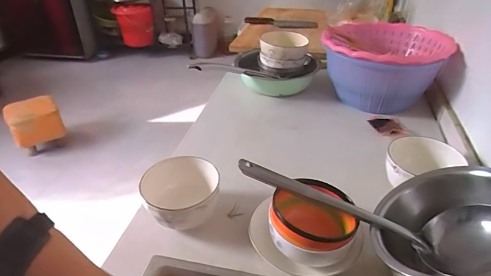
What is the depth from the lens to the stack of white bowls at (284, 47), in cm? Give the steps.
Edge pixels: (259, 42), (309, 42)
Actual size across the view ≈ 13.8 cm
Size in the image = 309 - 259 = 50 px
Focal length ≈ 350 px
Depth = focal length * actual size / size in the image = 350 * 13.8 / 50 = 96.6 cm
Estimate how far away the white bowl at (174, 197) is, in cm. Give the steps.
Edge pixels: (138, 188), (219, 188)
Actual size across the view ≈ 13.6 cm
Size in the image = 219 - 138 = 81 px
Depth = focal length * actual size / size in the image = 350 * 13.6 / 81 = 58.8 cm
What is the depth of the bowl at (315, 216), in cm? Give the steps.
Edge pixels: (276, 221), (359, 222)
Actual size across the view ≈ 12.1 cm
Size in the image = sqrt((359 - 276)^2 + (222 - 221)^2) = 83 px
Depth = focal length * actual size / size in the image = 350 * 12.1 / 83 = 51.0 cm
